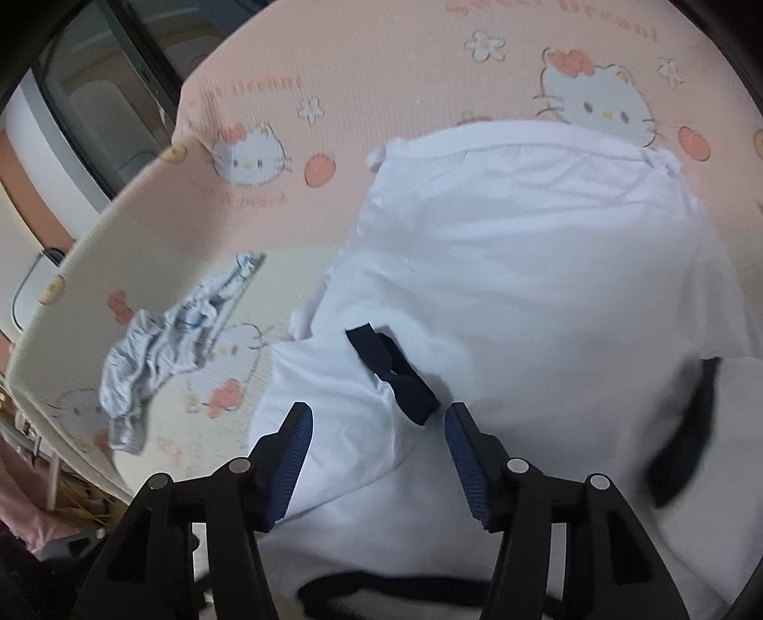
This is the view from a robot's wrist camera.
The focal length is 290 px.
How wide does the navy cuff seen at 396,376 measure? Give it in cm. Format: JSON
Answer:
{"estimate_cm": 2.0}
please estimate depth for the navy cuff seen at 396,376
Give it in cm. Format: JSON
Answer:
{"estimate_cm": 16.8}
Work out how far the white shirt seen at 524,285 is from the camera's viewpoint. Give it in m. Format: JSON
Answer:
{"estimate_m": 0.182}
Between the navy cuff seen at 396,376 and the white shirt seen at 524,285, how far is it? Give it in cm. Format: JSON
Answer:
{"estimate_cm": 10.7}
